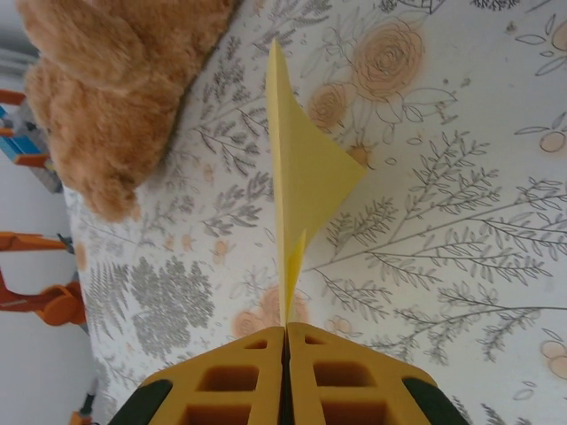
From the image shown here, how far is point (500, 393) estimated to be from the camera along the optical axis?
0.16 meters

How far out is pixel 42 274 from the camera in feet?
1.71

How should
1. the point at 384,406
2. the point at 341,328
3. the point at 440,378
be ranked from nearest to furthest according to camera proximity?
1. the point at 384,406
2. the point at 440,378
3. the point at 341,328

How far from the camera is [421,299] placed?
0.596 feet

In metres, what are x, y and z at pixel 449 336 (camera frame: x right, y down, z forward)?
(0.085, 0.062, 0.174)

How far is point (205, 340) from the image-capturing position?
0.31 meters

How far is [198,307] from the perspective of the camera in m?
0.31

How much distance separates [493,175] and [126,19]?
0.715 feet

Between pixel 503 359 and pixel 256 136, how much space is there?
194 mm

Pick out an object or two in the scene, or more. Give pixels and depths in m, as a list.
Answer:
- counter [460, 266]: 0.169 m

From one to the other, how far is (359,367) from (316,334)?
15mm

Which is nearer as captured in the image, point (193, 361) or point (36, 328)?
point (193, 361)

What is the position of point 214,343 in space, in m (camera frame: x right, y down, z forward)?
(-0.055, 0.112, 0.297)

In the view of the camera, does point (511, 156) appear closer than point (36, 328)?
Yes

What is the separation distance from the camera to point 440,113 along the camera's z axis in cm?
17.0

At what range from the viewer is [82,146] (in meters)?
0.26

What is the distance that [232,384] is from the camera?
2.89 inches

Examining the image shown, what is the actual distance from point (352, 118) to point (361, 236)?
2.71 inches
